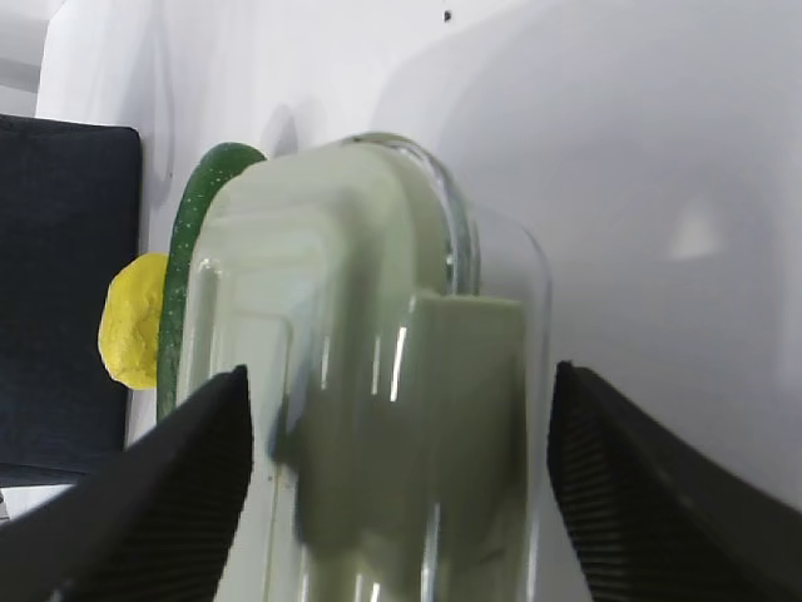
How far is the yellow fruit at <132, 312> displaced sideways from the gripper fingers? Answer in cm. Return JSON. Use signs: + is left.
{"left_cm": 12.1}
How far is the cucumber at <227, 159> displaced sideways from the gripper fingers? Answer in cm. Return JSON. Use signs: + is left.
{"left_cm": 6.4}
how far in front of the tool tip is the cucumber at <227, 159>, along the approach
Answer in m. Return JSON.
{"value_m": 0.143}
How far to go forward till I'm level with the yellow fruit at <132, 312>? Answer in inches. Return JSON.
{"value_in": 6.3}
